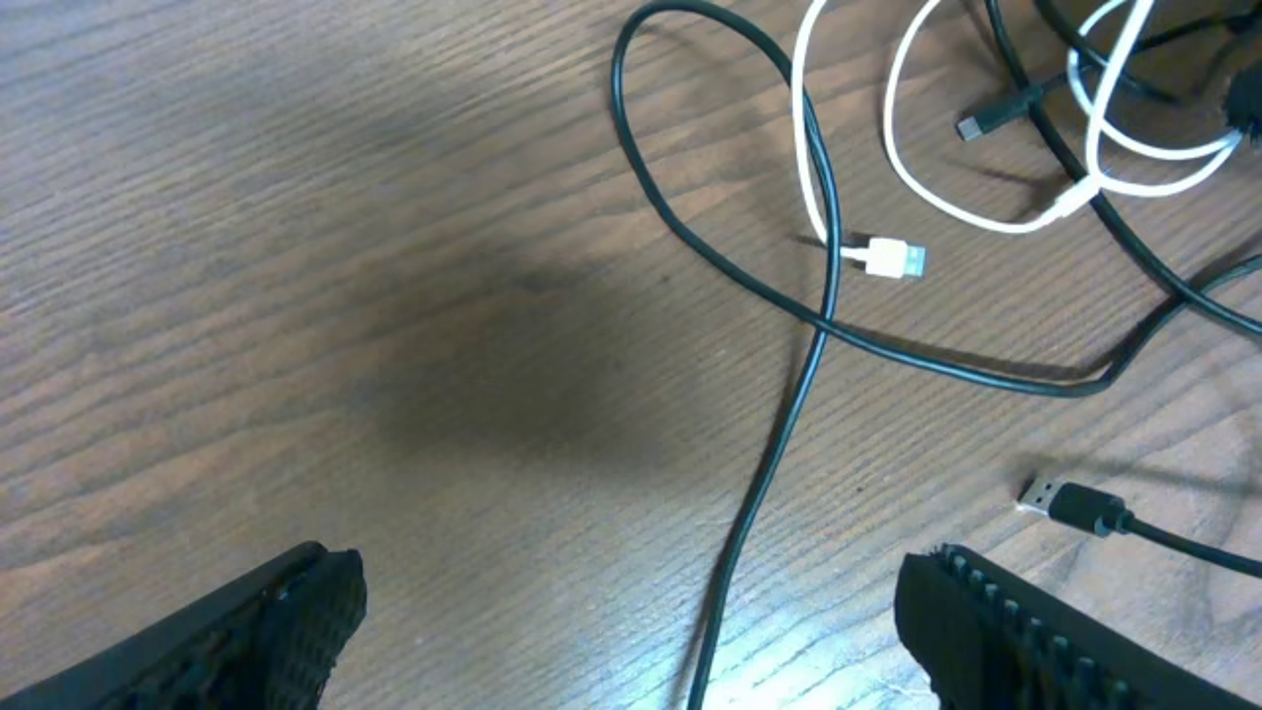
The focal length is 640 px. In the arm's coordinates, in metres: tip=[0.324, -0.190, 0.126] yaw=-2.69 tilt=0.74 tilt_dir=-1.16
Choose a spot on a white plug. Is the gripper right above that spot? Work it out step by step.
White plug: pixel (896, 257)
Spot straight below the gripper: (616, 559)
Error right in the picture ≈ 0.105 m
Error up in the picture ≈ 0.111 m
Picture right, in the arm's axes = (cos(yaw), sin(yaw)) = (cos(-2.69), sin(-2.69)) = (-0.900, -0.436)
Picture up, in the arm's axes = (-sin(yaw), cos(yaw)) = (0.436, -0.900)
Move = error right × picture right + error up × picture up = 0.105 × (-0.900, -0.436) + 0.111 × (0.436, -0.900) = (-0.046, -0.146) m
New position = tip + move = (0.324, -0.190) + (-0.046, -0.146) = (0.278, -0.336) m
Length of the move = √((-0.046)² + (-0.146)²) = 0.153 m
Lined up (within 0.02 m)? 0.153 ≥ 0.02, so no
